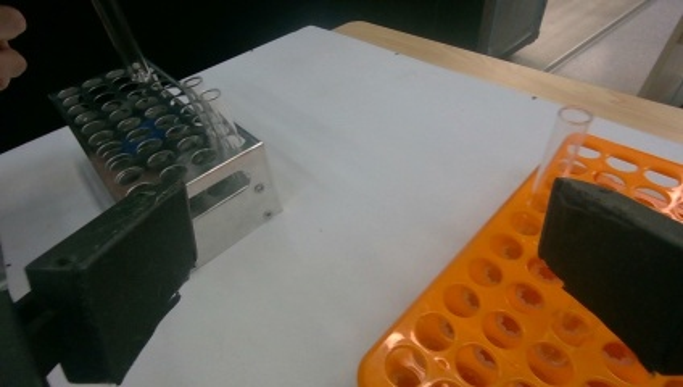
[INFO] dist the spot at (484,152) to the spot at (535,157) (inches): 2
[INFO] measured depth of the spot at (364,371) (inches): 6
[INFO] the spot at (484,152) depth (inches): 13
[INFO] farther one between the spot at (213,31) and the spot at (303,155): spot at (213,31)
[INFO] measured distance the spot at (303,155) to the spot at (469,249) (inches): 8
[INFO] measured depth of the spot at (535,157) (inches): 13
